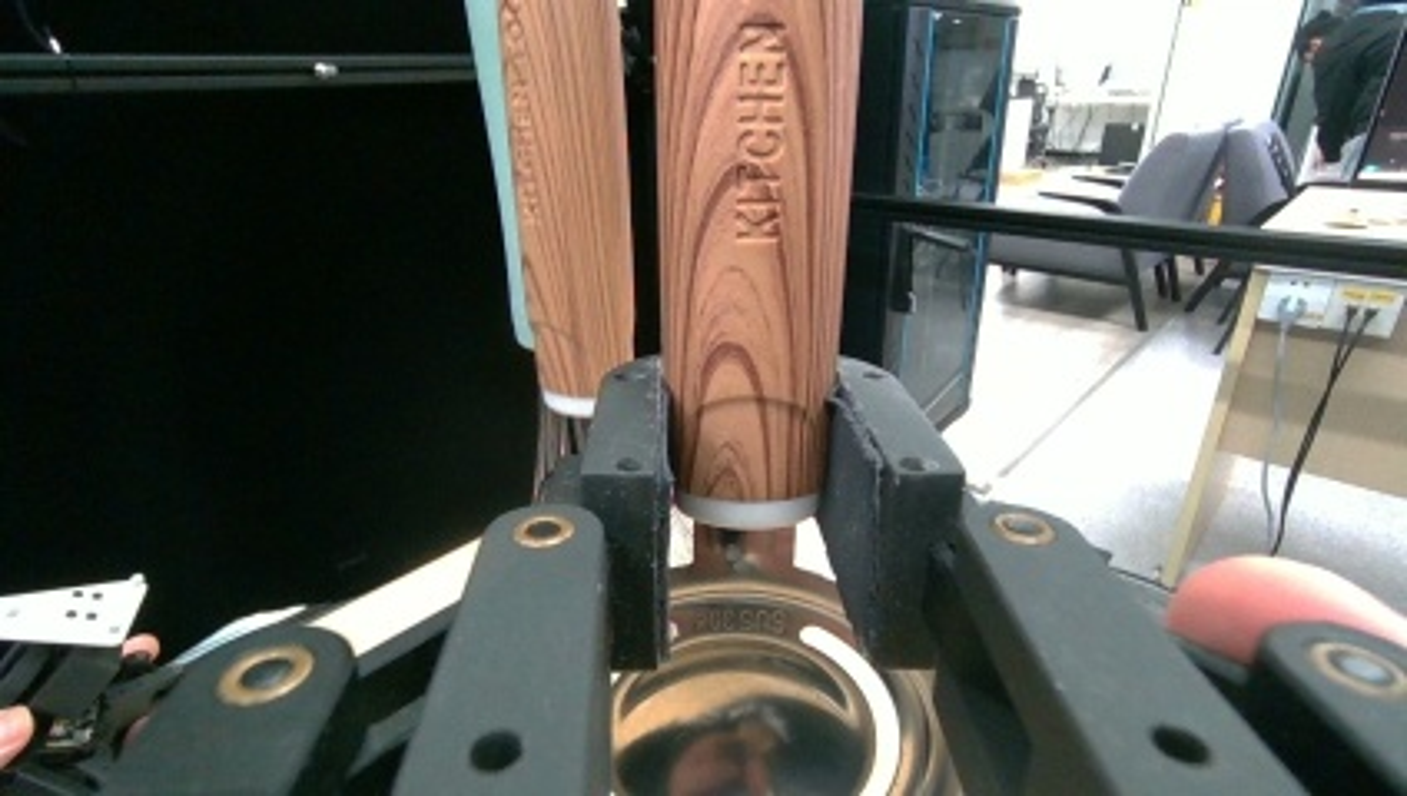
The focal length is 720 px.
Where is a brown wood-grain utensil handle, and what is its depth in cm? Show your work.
Position in the image: (754, 250)
Endpoints: (662, 266), (844, 266)
Span in the image = 844 − 662 = 182 px
True span ≈ 2.4 cm
Distance from the camera = focal length × true span / span in the image = 720 × 2.4 / 182 = 9.5 cm
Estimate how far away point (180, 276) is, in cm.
91.5
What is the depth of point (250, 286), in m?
0.974
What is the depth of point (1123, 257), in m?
2.688
